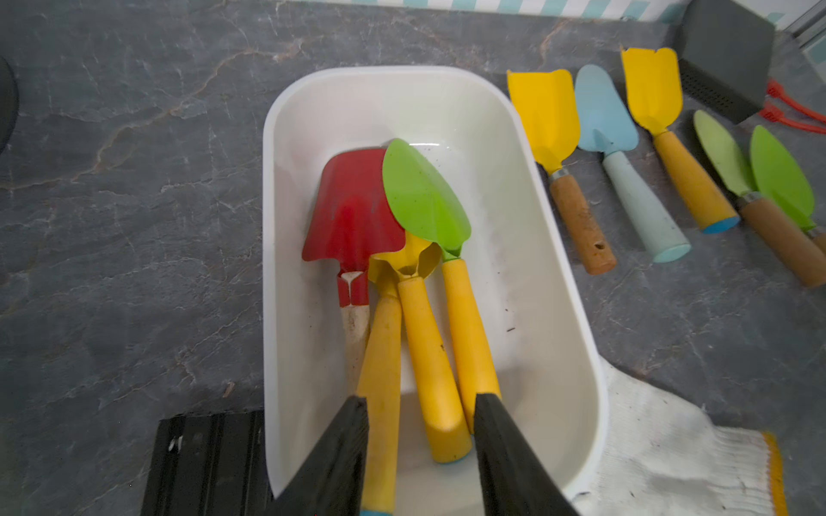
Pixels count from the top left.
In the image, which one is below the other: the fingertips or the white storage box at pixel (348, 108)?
The fingertips
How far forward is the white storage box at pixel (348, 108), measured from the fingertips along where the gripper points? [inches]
6.3 in
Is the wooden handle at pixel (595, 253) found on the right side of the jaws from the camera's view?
Yes
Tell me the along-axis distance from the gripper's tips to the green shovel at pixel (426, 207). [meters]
0.128 m
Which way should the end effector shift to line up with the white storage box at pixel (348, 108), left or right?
Left
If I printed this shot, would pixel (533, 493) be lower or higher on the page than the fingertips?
Lower
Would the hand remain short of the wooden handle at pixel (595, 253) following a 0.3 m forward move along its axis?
No
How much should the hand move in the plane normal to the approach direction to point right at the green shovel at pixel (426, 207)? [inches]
0.2 in right / 0.9 in up
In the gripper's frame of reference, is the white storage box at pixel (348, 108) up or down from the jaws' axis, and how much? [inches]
3.1 in up
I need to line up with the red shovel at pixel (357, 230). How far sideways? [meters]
0.039 m left
